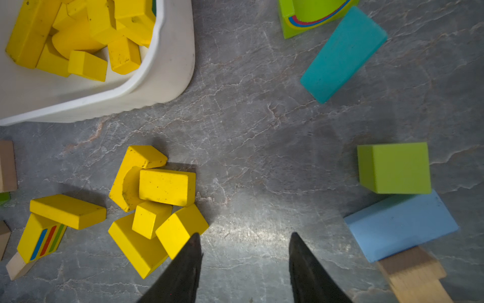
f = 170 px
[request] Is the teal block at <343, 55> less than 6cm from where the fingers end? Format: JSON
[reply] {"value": false}
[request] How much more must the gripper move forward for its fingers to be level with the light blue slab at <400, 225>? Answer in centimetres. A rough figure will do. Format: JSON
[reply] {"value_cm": 2}
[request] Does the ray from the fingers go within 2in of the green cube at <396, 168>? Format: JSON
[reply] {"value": false}
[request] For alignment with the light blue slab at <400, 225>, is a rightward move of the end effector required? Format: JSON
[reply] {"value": true}
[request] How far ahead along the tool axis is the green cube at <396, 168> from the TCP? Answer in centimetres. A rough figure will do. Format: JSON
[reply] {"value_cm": 3}
